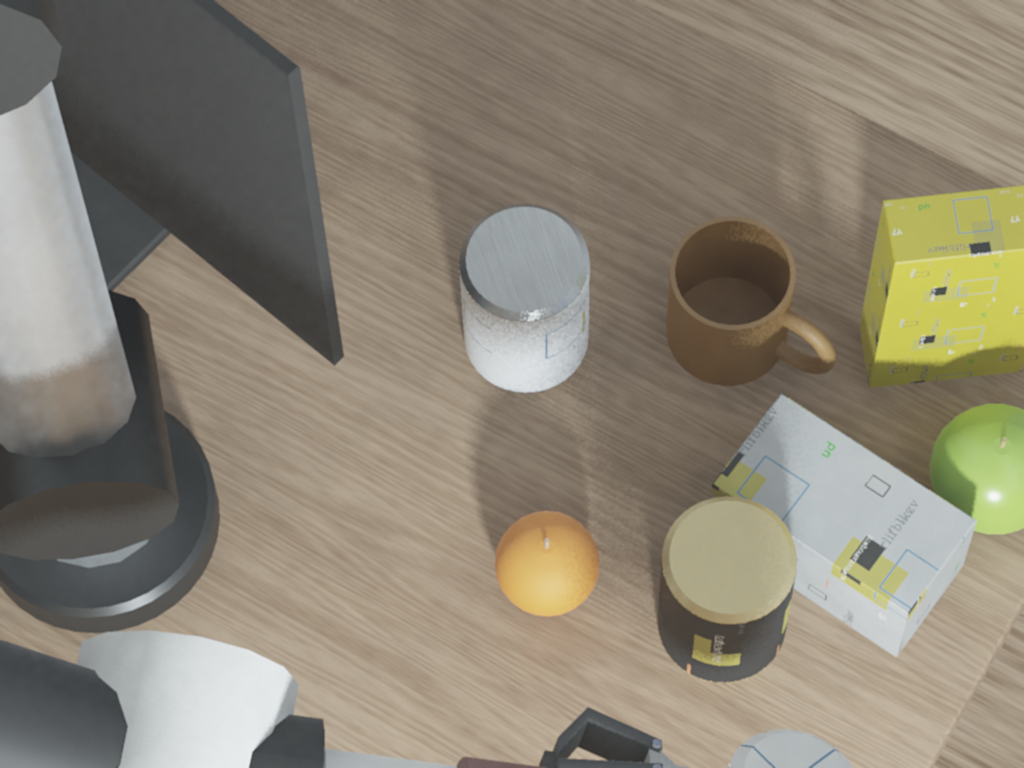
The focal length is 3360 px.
At what distance from the camera does the box seen at (851, 523) appear in m? -> 1.88
At what distance from the camera does the mug seen at (737, 305) appear in m? -> 2.01
At what distance from the camera does the can seen at (525, 297) appear in m? -> 1.90
At what distance from the camera does the spot at pixel (348, 154) appear in m? -> 2.06
At what distance from the camera does the spot at pixel (68, 648) appear in m? -> 1.93
At what distance from the camera does the spot at pixel (530, 243) appear in m? -> 1.91
The spot at pixel (851, 593): less than 0.83 meters from camera? -> No.
